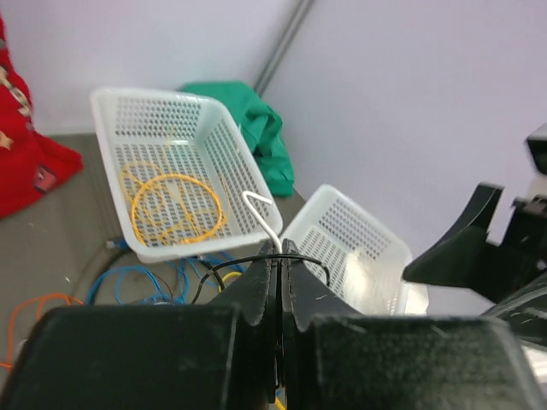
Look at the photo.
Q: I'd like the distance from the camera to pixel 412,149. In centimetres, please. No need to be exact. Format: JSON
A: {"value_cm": 74}
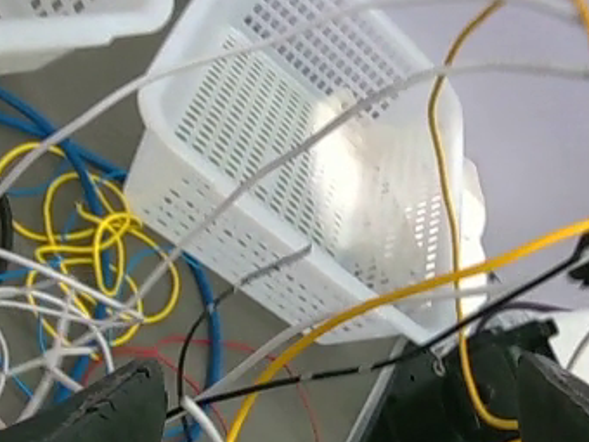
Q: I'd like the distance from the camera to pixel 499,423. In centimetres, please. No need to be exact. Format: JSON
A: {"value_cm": 43}
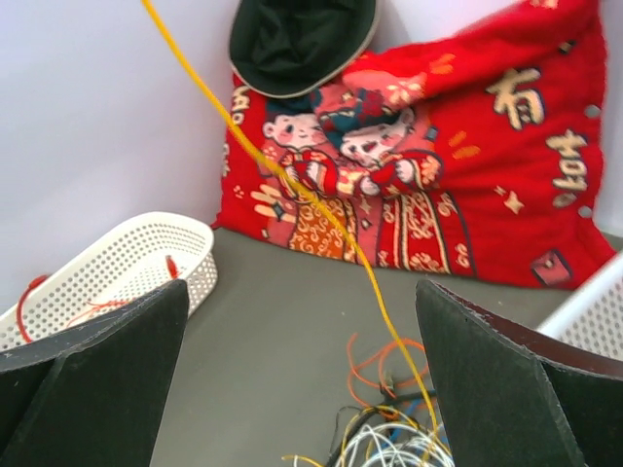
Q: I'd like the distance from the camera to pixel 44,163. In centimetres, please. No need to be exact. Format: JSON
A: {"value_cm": 59}
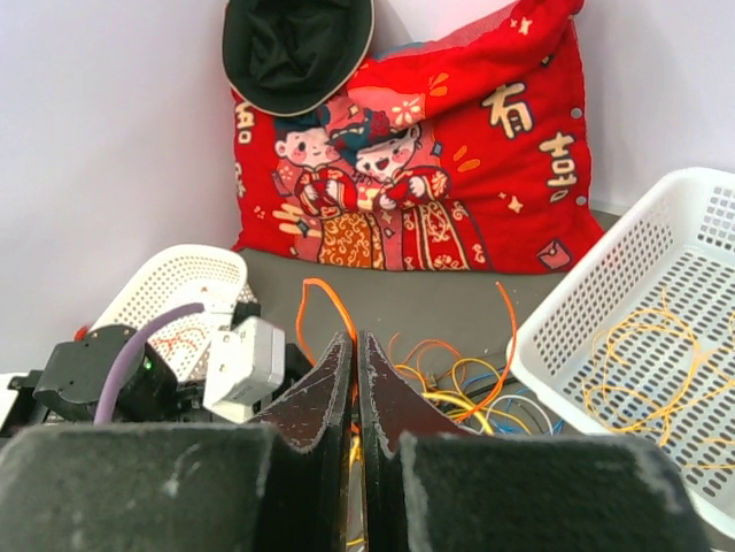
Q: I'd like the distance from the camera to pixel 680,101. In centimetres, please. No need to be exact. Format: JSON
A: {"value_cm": 56}
